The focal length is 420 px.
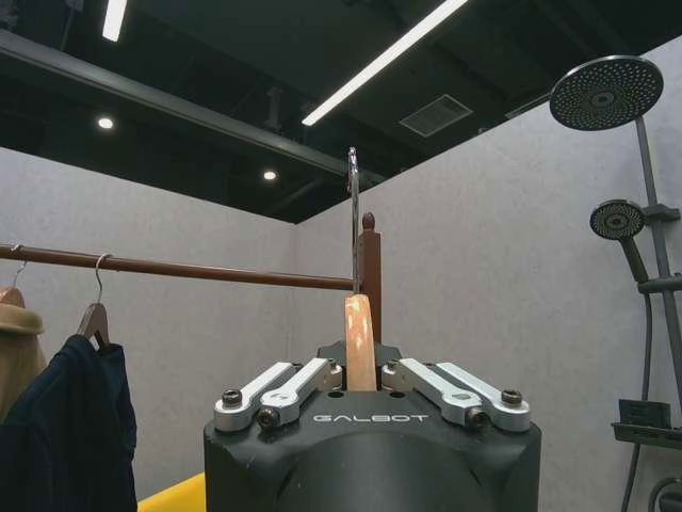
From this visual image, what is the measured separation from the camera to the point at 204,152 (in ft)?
20.019

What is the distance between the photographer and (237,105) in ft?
16.162

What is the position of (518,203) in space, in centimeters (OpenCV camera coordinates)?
(66.2, -20.1, 150.6)

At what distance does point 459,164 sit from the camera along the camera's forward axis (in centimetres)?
177.1

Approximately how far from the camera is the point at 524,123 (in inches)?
60.00

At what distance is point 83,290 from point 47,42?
3196 mm

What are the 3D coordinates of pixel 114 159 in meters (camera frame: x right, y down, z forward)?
(-2.864, -1.285, 5.363)

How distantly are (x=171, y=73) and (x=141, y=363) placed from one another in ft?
11.511

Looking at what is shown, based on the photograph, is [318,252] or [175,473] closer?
[175,473]

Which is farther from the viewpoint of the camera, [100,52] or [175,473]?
[100,52]

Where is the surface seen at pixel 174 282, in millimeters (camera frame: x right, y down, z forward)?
(-892, 129, 2298)

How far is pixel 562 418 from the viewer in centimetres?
124.9

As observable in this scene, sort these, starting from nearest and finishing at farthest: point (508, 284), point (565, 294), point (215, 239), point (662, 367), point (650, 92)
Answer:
1. point (650, 92)
2. point (662, 367)
3. point (565, 294)
4. point (508, 284)
5. point (215, 239)

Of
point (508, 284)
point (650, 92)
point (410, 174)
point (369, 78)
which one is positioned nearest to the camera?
point (650, 92)

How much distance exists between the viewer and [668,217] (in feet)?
3.581

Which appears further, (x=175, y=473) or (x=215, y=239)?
(x=215, y=239)

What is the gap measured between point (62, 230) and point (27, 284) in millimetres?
308

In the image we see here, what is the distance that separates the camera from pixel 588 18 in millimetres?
3487

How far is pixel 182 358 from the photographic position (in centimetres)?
226.8

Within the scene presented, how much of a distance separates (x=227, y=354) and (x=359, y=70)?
8.281 ft

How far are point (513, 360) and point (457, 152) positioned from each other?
86.8 centimetres

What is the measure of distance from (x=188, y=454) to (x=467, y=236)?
1803 mm

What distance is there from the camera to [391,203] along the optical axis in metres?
2.096
